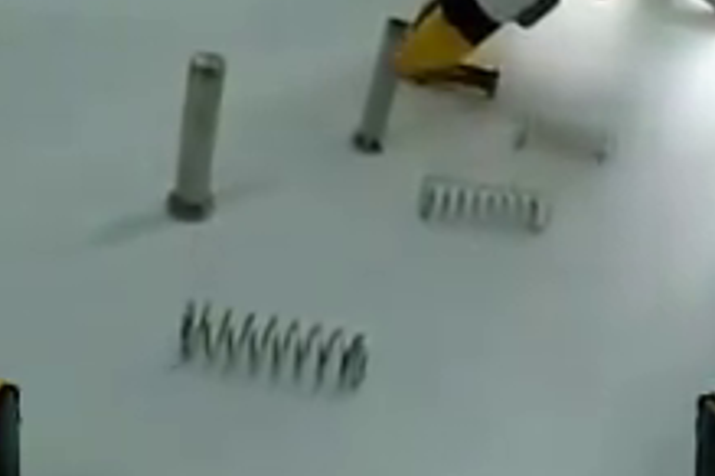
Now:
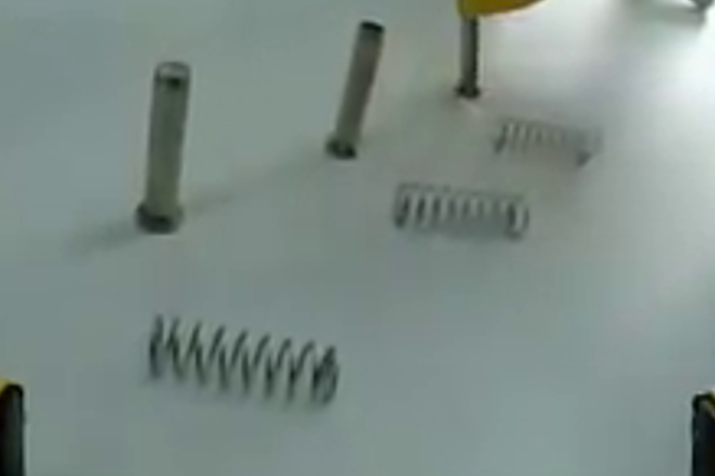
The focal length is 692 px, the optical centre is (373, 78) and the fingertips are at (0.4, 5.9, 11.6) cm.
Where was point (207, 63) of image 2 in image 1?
[240, 55]
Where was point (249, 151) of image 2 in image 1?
[277, 143]
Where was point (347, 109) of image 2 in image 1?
[373, 103]
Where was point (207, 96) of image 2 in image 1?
[239, 87]
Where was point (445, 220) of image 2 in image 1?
[469, 213]
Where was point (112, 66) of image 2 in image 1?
[140, 60]
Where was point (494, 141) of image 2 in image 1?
[515, 139]
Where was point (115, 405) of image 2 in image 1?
[138, 393]
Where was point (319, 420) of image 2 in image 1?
[342, 408]
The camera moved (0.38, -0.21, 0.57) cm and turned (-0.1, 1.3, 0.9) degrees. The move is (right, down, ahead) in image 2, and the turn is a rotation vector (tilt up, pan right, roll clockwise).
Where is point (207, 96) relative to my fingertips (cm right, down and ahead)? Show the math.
Same point in image 1: (239, 87)
Lens distortion: too large to triangulate
Depth ≈ 32.2 cm
Right of the camera ≈ -7.9 cm
Down from the camera ≈ 0.8 cm
Offset = (right, down, depth) − fingertips = (-7.9, 0.8, 32.2) − (0.4, 5.9, 11.6) = (-8.3, -5.1, 20.6) cm
Between the fingers? no
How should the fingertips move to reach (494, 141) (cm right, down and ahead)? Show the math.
Same point in image 1: (515, 139)
Lens distortion: small
Without the rotation = (515, 139) rotated by (0.1, -1.3, -0.9) degrees = (500, 135)
Parallax in x = 500 − 494 = 6 px, too small to triangulate
Depth ≈ 34.3 cm
Right of the camera = (x − centre x) × depth ÷ focal length = (494 − 373) × 34.3 ÷ 692 = 6.0 cm
Down from the camera = (y − centre y) × depth ÷ focal length = (141 − 78) × 34.3 ÷ 692 = 3.1 cm
Offset = (right, down, depth) − fingertips = (6.0, 3.1, 34.3) − (0.4, 5.9, 11.6) = (5.6, -2.8, 22.7) cm
Between the fingers? no
